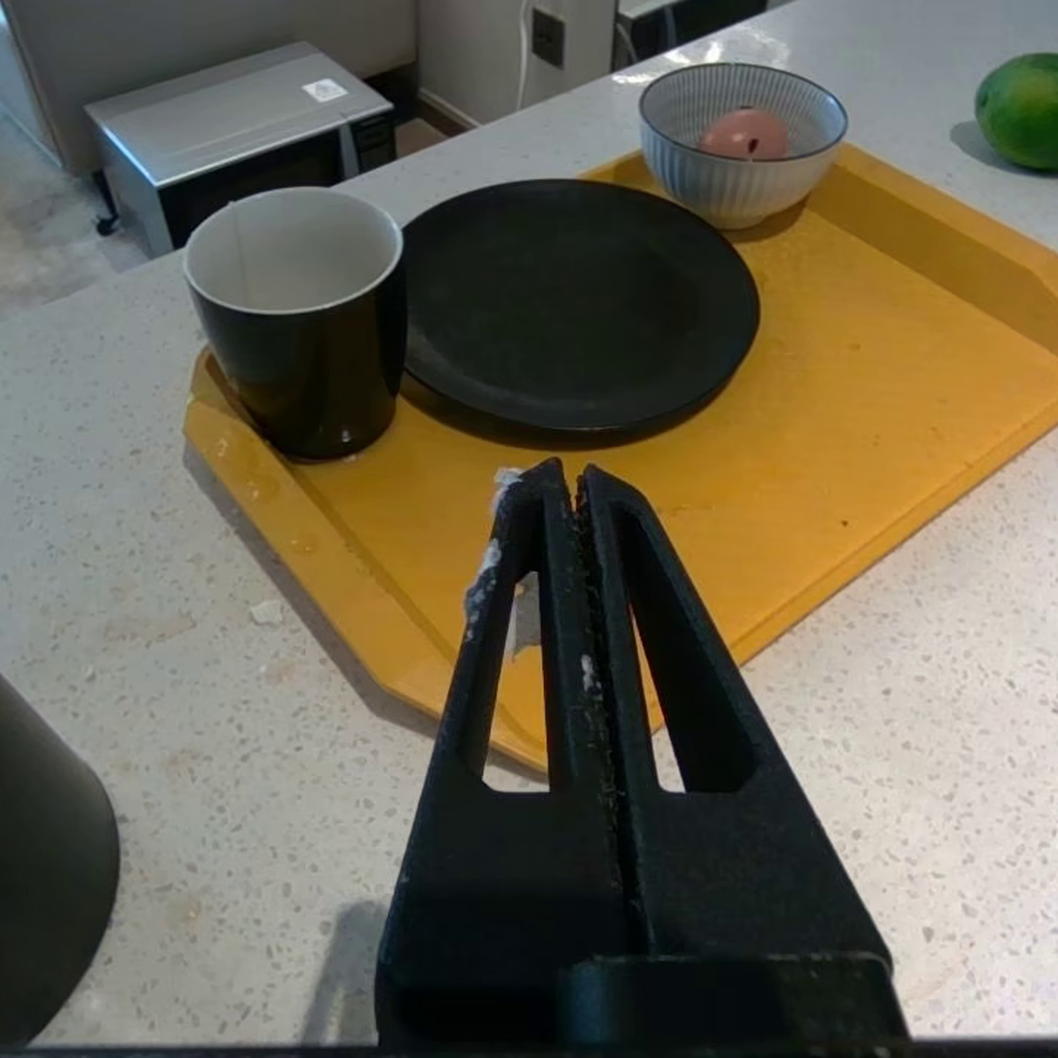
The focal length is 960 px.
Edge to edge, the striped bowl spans 115 millimetres.
